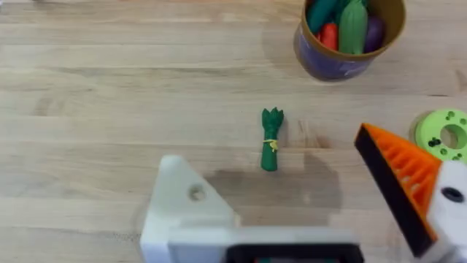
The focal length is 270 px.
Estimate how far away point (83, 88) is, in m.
0.484
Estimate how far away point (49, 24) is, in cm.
53.0
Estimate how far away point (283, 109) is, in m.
0.452
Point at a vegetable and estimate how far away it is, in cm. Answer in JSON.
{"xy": [354, 17], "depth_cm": 38.3}
